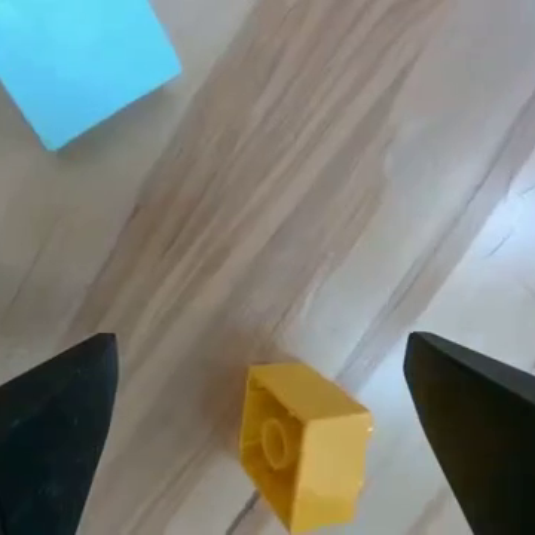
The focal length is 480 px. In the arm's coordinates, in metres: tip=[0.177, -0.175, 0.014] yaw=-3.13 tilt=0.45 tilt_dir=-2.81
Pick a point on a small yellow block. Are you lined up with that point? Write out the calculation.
Small yellow block: pixel (305, 445)
Where the gripper would land: (213, 317)
Offset right in the picture ≈ 0.009 m
Offset up in the picture ≈ -0.023 m
Picture right, in the arm's axes = (cos(yaw), sin(yaw)) = (cos(-3.13), sin(-3.13)) = (-1.000, -0.012)
Picture up, in the arm's axes = (-sin(yaw), cos(yaw)) = (0.012, -1.000)
Move = offset right × picture right + offset up × picture up = 0.009 × (-1.000, -0.012) + (-0.023) × (0.012, -1.000) = (-0.009, 0.023) m
Goal = tip + move = (0.177, -0.175) + (-0.009, 0.023) = (0.168, -0.152) m
Length of the move = √((-0.009)² + 0.023²) = 0.025 m
Lined up (within 0.02 m)? 0.025 ≥ 0.02, so no
